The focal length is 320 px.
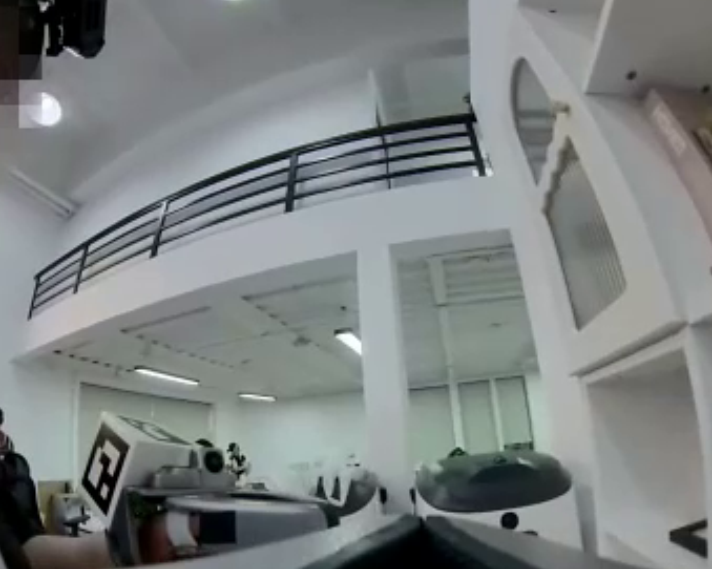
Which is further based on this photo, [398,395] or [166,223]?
[166,223]

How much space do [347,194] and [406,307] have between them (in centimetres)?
123.7

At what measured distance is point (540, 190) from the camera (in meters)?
0.532

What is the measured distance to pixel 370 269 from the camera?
6.635 ft

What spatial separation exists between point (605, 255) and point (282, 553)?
0.450 m

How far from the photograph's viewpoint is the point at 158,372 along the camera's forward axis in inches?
188.51

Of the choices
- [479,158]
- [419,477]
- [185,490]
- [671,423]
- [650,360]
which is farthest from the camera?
[479,158]

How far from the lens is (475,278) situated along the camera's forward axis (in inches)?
108.57

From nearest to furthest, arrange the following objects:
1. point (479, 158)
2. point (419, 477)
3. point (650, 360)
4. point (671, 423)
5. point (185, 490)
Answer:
point (185, 490) → point (650, 360) → point (671, 423) → point (419, 477) → point (479, 158)

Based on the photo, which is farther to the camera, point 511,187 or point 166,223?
point 166,223

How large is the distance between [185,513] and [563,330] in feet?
1.875

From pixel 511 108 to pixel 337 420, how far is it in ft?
17.006

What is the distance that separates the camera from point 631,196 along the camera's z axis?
0.262 metres

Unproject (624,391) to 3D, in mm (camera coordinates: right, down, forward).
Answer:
(438, 158, 383)

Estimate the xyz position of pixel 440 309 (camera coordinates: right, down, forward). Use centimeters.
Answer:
(87.4, 24.9, 325.4)

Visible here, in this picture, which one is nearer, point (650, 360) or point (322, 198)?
point (650, 360)

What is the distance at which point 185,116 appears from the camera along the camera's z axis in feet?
12.621

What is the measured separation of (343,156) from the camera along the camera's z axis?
2848 millimetres

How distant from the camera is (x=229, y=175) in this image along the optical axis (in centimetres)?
324.8

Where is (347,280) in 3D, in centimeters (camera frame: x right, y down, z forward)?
(-8.1, -4.2, 306.9)

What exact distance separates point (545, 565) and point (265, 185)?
3.235 m

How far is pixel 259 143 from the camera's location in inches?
139.84

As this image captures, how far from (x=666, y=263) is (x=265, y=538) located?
1.306 feet
